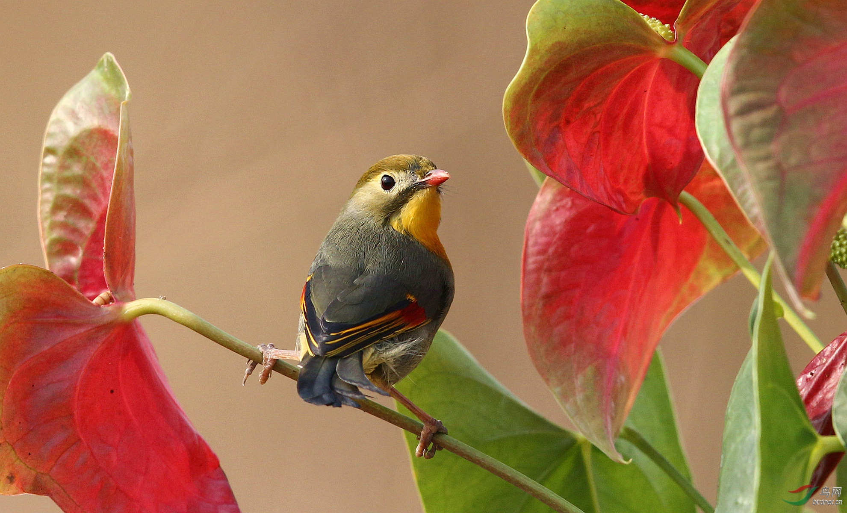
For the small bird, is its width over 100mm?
nope
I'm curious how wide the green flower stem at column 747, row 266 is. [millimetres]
4
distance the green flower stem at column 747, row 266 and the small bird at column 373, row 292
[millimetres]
134
